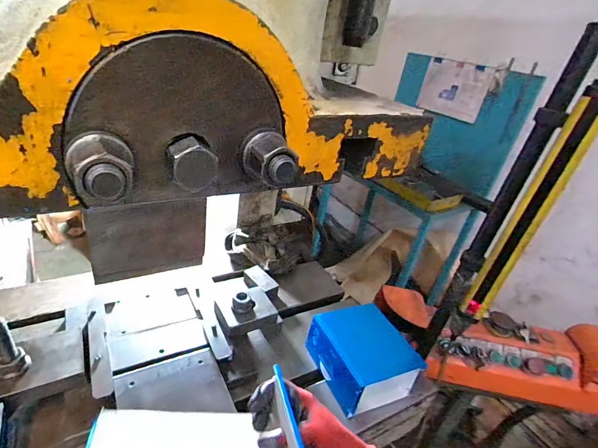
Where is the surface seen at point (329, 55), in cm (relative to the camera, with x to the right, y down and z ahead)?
(4.3, -24.9, 51.1)

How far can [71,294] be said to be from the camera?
0.644 meters

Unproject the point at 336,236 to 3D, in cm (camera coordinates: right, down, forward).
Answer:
(28.0, 9.7, 269.2)

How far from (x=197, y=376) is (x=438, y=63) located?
1617 millimetres

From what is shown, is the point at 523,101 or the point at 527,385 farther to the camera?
the point at 523,101

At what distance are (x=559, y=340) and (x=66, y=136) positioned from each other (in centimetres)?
115.0

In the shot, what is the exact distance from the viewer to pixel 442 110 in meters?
1.627

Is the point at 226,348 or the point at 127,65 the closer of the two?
the point at 127,65

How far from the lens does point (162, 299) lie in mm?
611

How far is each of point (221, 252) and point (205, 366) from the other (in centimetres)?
36.1

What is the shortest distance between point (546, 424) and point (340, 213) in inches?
61.70

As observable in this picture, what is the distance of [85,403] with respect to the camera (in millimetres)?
470

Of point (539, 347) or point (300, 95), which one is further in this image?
point (539, 347)

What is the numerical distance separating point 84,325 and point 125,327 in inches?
2.59

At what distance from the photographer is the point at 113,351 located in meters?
0.498

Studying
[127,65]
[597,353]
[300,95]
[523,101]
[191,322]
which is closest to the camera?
[127,65]

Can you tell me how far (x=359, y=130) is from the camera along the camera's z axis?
29.9cm

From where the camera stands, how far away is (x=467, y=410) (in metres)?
1.621

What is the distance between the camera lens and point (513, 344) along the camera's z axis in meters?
0.915

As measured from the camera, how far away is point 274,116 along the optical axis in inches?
9.76

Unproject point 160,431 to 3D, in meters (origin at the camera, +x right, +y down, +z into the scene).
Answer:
(-0.175, 0.261, 0.412)

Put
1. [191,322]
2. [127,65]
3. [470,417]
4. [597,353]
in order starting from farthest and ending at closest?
1. [470,417]
2. [597,353]
3. [191,322]
4. [127,65]

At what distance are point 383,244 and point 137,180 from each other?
2.064 metres
